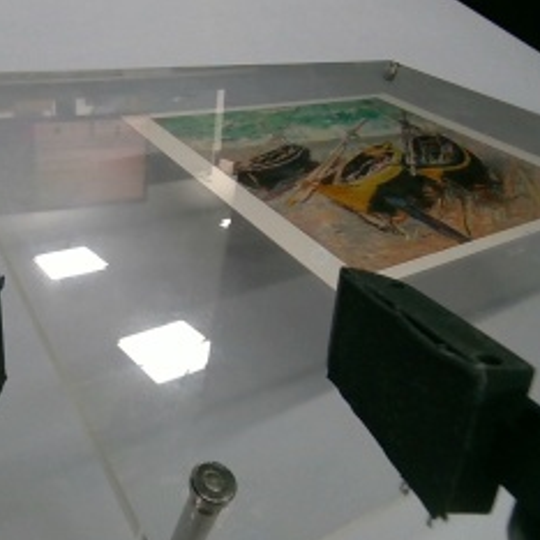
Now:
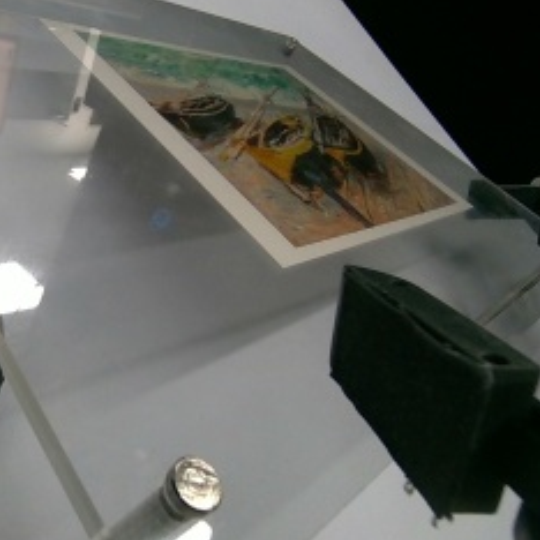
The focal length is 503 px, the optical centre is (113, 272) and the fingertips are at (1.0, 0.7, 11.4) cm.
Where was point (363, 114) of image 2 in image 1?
[478, 122]
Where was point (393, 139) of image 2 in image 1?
[518, 141]
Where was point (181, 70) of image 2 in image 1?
[256, 128]
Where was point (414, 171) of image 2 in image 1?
out of view
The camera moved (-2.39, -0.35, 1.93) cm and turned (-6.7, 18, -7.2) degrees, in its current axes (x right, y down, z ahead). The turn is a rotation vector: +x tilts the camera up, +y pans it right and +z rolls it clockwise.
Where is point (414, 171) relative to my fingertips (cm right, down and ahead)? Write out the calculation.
Match in image 1: out of view, so can't triangulate
Estimated depth ≈ 23.5 cm
Right of the camera ≈ 14.2 cm
Down from the camera ≈ -4.8 cm
From the fingertips = (right, down, depth) − fingertips = (14.2, -4.8, 23.5) − (1.0, 0.7, 11.4) = (13.2, -5.5, 12.1) cm
Would the fingertips close on that exact spot? no
